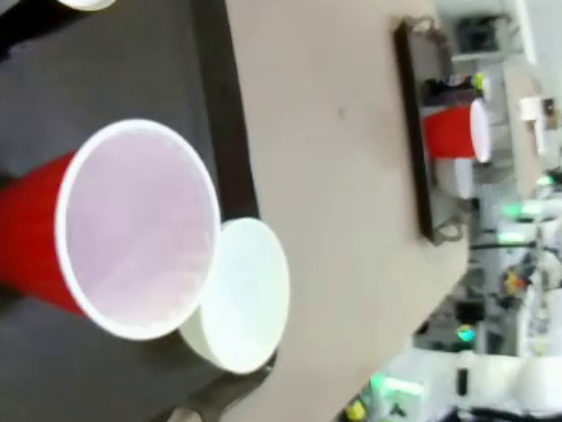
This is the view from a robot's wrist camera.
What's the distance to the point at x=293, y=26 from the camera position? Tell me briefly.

The depth is 60.7 cm.

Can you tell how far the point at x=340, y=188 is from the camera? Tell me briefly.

Around 67.3 cm.

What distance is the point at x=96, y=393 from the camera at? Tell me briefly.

Its depth is about 35.1 cm.

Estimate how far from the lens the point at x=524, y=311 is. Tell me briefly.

It's roughly 281.8 cm from the lens.

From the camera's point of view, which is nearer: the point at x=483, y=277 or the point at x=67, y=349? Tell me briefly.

Pretty sure it's the point at x=67, y=349.

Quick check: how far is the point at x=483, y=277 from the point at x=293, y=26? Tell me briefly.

Roughly 217.7 cm.

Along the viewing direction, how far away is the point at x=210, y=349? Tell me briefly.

Around 38.1 cm.

